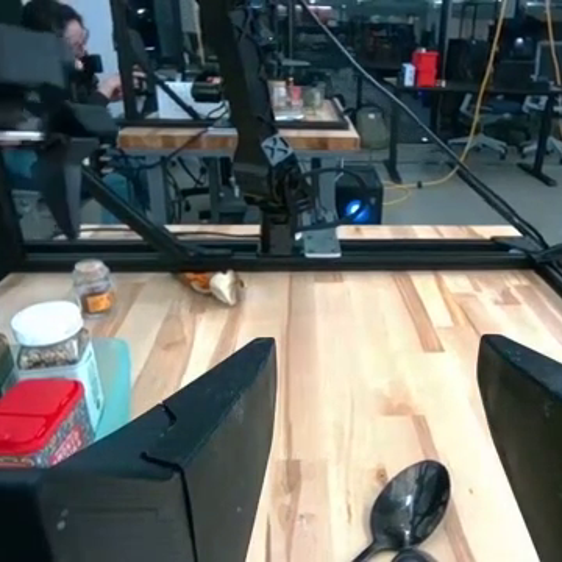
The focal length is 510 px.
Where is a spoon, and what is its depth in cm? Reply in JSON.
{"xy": [411, 505], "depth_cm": 34.5}
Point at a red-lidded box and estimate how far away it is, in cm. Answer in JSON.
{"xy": [33, 430], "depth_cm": 30.4}
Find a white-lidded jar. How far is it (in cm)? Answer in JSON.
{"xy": [47, 325], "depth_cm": 36.1}
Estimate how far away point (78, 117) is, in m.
0.380
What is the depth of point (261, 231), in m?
0.701
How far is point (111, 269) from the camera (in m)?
0.693
